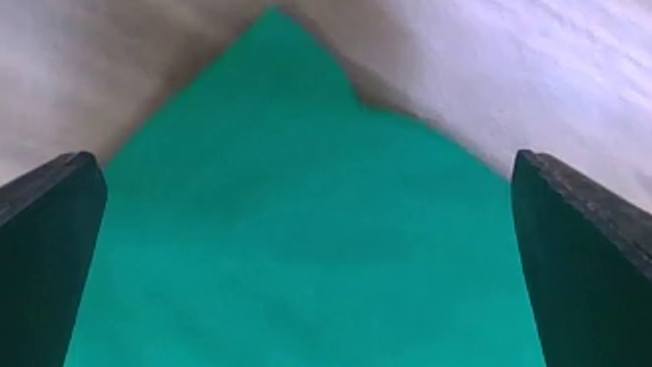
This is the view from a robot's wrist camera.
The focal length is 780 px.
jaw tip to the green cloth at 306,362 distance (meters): 0.083
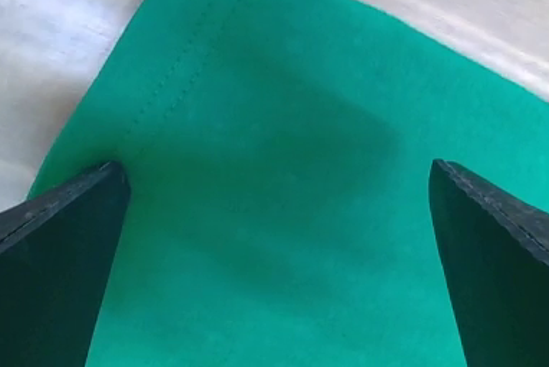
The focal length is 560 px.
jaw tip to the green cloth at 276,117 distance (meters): 0.018
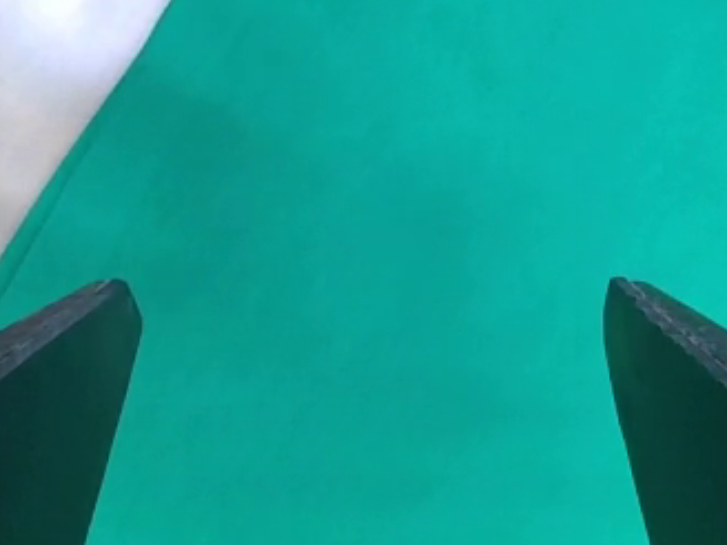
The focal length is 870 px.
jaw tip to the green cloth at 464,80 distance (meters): 0.116
